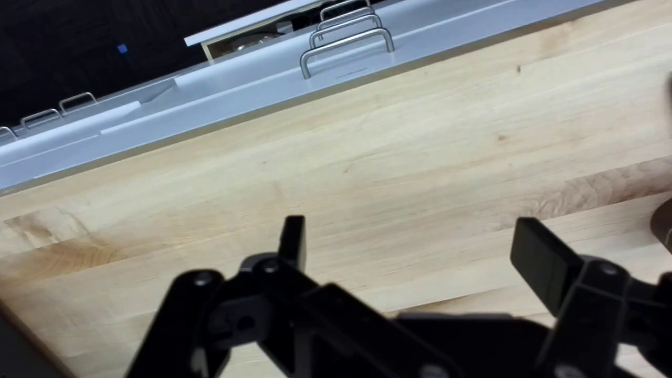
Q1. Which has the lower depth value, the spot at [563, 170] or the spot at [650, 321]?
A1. The spot at [650, 321].

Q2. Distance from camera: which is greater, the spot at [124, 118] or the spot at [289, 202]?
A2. The spot at [124, 118].

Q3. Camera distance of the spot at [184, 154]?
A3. 374 millimeters.

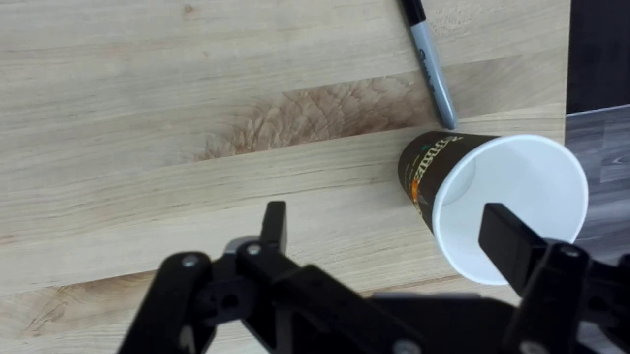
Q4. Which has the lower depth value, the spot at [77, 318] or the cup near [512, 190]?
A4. The cup near [512, 190].

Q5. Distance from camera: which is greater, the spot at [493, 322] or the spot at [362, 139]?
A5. The spot at [362, 139].

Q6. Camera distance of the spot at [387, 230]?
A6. 318 millimeters.

